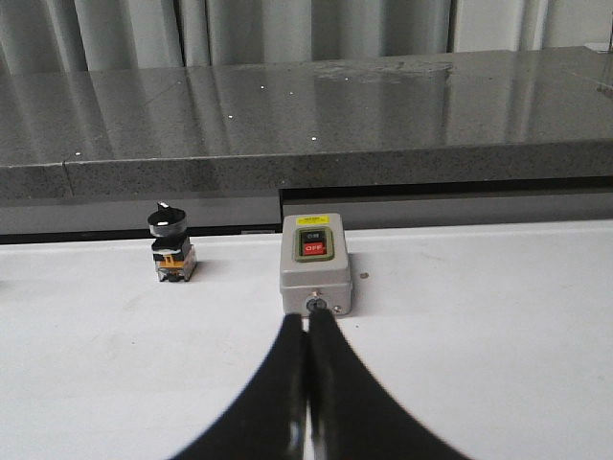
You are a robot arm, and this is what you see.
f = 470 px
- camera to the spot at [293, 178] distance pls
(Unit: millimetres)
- About 498 millimetres
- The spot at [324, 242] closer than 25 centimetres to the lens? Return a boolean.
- False
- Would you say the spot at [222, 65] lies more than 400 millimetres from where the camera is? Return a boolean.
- True
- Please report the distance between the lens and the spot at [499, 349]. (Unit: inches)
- About 14.0 inches
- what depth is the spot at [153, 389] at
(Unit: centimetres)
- About 34.1 centimetres
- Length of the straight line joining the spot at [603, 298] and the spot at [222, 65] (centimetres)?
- About 86.2 centimetres
